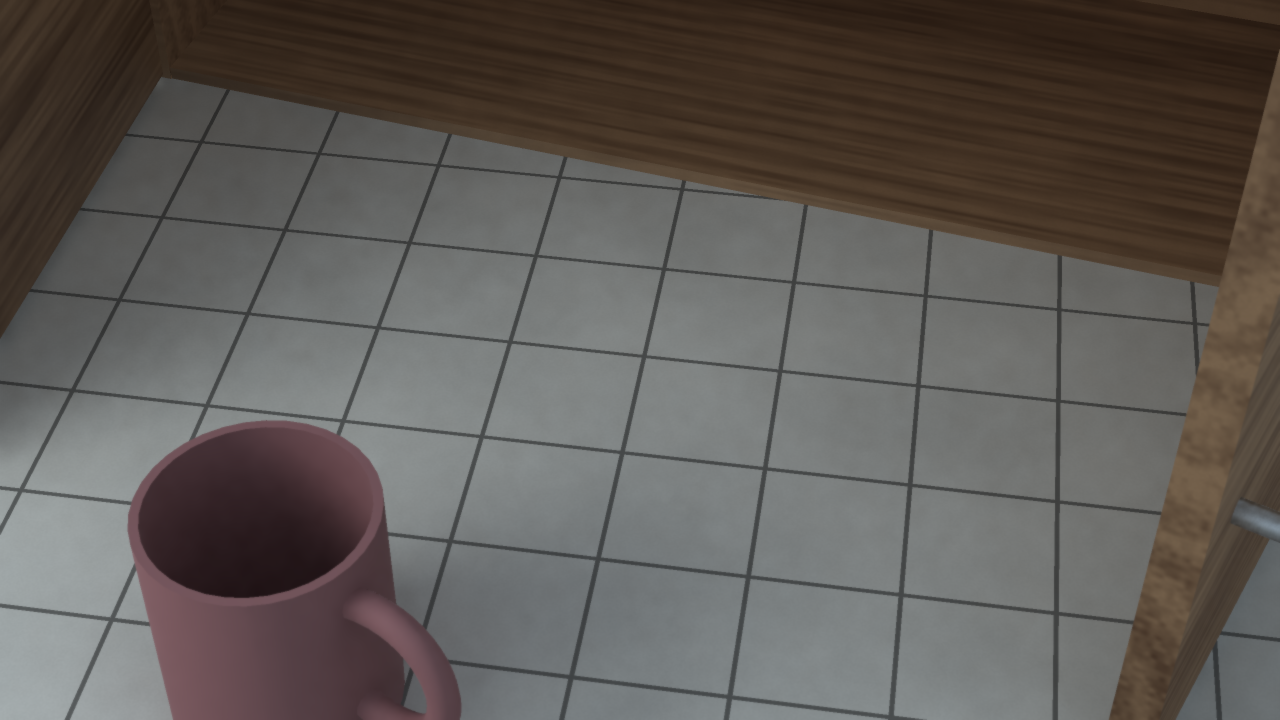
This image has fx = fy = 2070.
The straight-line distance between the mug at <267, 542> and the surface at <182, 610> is 79 millimeters.
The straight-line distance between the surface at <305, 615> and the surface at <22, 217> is 268 millimeters.
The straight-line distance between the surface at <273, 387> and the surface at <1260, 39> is 461 millimeters.
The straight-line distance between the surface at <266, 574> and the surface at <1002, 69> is 407 millimeters.
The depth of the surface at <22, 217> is 772 millimeters.
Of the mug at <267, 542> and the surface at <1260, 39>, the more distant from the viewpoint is the surface at <1260, 39>.
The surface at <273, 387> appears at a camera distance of 752 millimeters.
